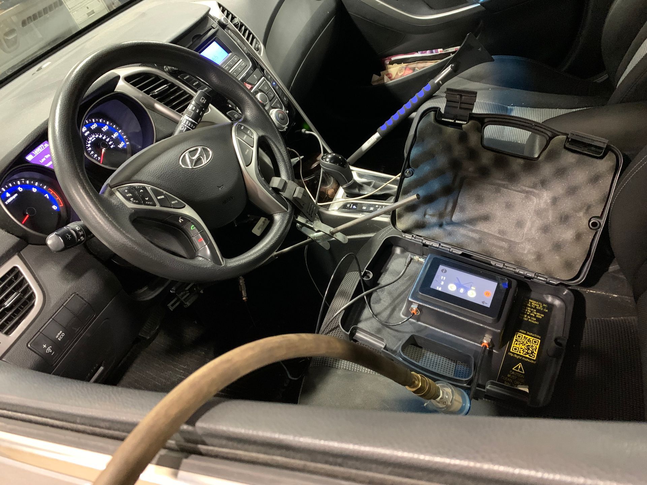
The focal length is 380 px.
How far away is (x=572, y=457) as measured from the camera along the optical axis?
1.04 feet

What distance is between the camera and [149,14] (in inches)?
41.4

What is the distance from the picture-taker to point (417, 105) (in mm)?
1215

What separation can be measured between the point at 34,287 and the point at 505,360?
0.93 metres

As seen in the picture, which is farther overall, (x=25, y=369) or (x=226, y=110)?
(x=226, y=110)

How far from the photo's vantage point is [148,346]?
120cm

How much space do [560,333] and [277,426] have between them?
0.70 m

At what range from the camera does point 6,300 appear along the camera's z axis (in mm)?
654

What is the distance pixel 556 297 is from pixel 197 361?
1015mm

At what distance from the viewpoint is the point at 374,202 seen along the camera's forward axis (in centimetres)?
112

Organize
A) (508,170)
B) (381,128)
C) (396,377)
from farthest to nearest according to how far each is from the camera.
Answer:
(381,128) > (508,170) > (396,377)

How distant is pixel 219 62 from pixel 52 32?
47 cm

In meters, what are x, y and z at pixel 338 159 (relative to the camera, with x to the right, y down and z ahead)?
(0.04, -0.24, 1.09)

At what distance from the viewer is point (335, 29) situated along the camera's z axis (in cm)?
140

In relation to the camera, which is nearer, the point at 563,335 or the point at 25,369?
the point at 25,369

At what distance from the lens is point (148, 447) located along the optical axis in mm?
349

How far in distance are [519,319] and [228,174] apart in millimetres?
714

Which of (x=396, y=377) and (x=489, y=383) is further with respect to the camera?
(x=489, y=383)

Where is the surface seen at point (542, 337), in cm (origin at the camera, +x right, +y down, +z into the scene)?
(48, 21, 83)

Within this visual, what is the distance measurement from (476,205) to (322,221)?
423 mm

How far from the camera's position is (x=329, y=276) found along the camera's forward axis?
49.1 inches

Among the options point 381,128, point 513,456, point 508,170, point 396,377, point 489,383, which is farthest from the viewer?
point 381,128

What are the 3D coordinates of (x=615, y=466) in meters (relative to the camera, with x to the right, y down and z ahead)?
(0.24, 0.18, 0.31)
